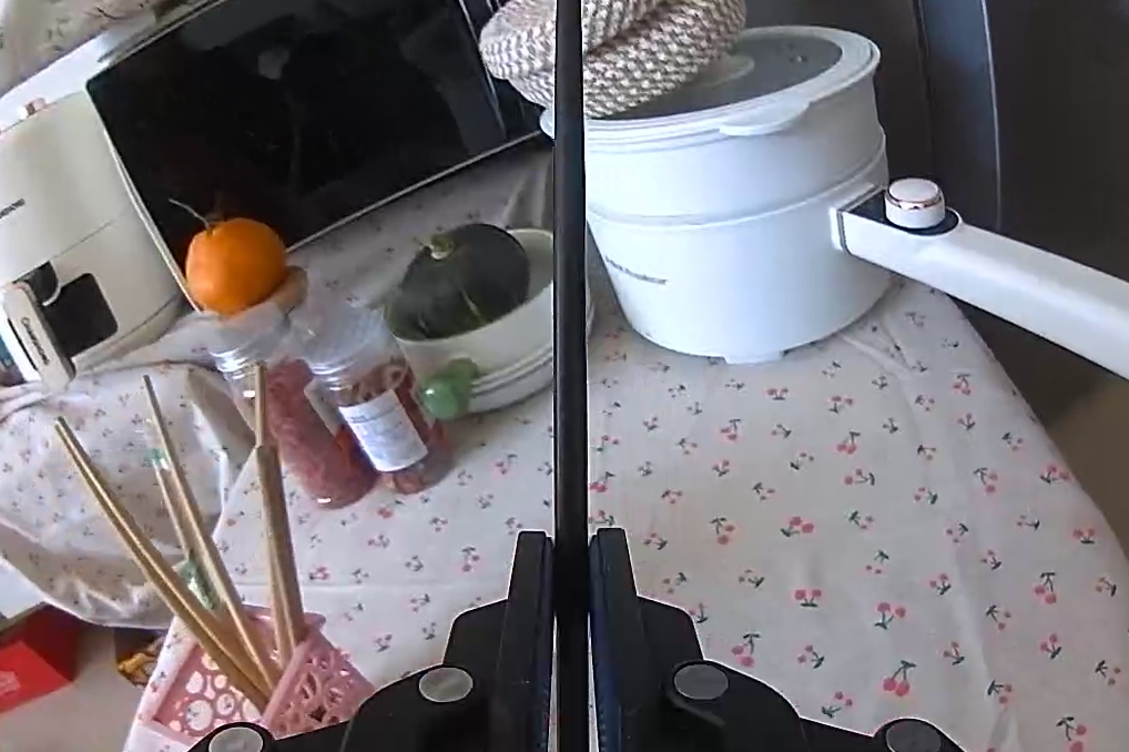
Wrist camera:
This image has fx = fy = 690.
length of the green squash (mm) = 111
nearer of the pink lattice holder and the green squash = pink lattice holder
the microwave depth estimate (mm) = 533
